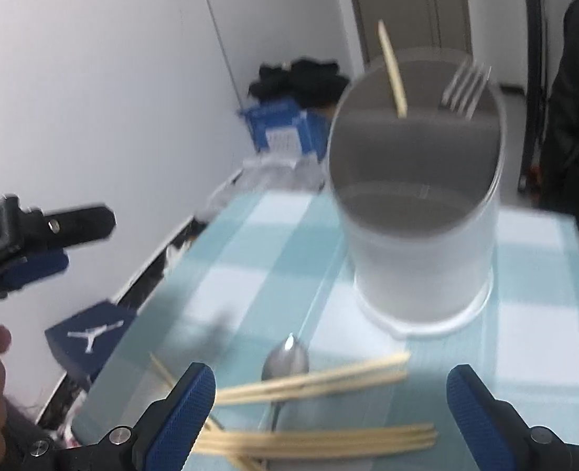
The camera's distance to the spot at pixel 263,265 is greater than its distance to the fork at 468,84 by 16.8 cm.
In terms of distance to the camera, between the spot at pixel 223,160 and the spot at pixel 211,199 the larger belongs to the spot at pixel 223,160.
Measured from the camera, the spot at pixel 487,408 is 6.8 cm away.
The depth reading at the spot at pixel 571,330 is 17.0 cm.
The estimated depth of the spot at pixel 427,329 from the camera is 20.8 cm.
